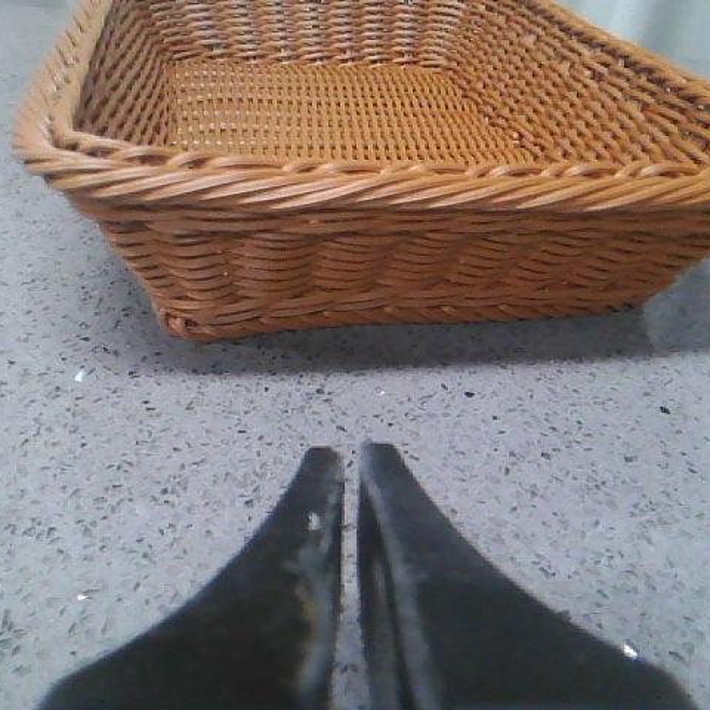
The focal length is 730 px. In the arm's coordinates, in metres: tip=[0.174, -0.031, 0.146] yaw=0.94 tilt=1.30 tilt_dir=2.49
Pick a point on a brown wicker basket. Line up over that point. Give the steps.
Brown wicker basket: pixel (408, 252)
Spot straight below the gripper: (317, 673)
Gap right in the picture: about 0.019 m
Gap up in the picture: about 0.105 m
Picture right, in the arm's axes = (cos(yaw), sin(yaw)) = (cos(0.94), sin(0.94)) = (0.590, 0.808)
Picture up, in the arm's axes = (-sin(yaw), cos(yaw)) = (-0.808, 0.590)
Move = gap right * picture right + gap up * picture up = 0.019 * (0.590, 0.808) + 0.105 * (-0.808, 0.590) = (-0.074, 0.077) m
Target = tip + move = (0.174, -0.031) + (-0.074, 0.077) = (0.100, 0.046) m
Length of the move = sqrt((-0.074)^2 + 0.077^2) = 0.107 m
Lined up to begin with (within 0.02 m)? 0.107 >= 0.02, so no
